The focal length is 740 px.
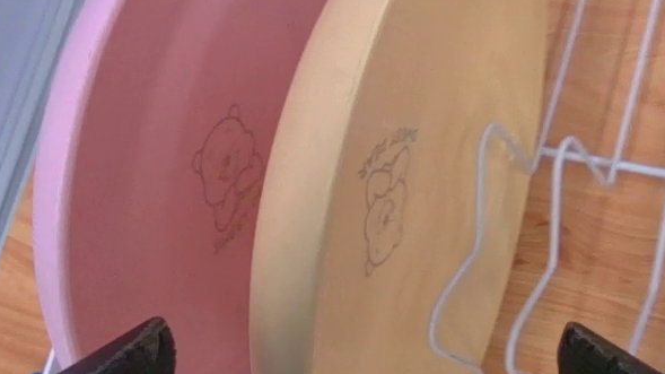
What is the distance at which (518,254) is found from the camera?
323mm

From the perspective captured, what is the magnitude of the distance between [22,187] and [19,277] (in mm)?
68

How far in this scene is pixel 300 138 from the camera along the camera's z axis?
14.9 cm

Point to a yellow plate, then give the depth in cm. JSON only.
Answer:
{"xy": [400, 173], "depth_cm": 22.7}

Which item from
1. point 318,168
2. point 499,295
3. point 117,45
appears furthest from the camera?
point 499,295

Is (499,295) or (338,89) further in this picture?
(499,295)

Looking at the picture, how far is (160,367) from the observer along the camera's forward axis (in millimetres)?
139

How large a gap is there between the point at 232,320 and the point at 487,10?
139mm

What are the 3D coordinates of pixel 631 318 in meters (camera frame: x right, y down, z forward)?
(0.127, 0.055, 0.300)

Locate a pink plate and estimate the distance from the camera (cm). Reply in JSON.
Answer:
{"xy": [178, 156], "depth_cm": 23.2}

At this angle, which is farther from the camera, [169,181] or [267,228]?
[169,181]

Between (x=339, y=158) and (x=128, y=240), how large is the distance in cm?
9.2

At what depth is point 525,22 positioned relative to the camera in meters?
0.270

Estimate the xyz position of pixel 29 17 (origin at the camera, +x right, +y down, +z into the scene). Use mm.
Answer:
(-192, -107, 484)

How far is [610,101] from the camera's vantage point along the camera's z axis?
0.329m

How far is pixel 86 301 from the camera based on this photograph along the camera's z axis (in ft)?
0.598

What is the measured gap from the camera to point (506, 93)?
0.272 metres

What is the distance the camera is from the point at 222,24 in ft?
0.776

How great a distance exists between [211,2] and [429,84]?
7.1 cm
